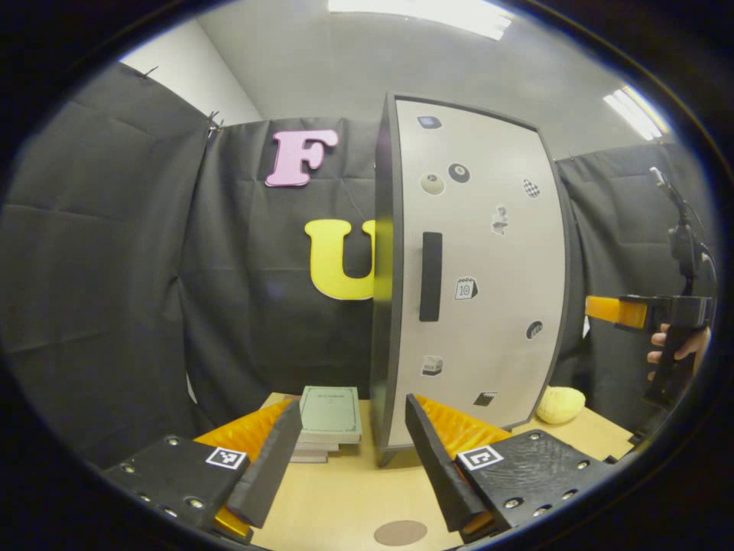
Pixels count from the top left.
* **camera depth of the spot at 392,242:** 0.393 metres
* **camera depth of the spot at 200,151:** 0.778 metres
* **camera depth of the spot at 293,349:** 0.840 metres
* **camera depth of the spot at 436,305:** 0.369 metres
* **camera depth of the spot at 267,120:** 0.890 metres
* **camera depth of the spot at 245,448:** 0.076 metres
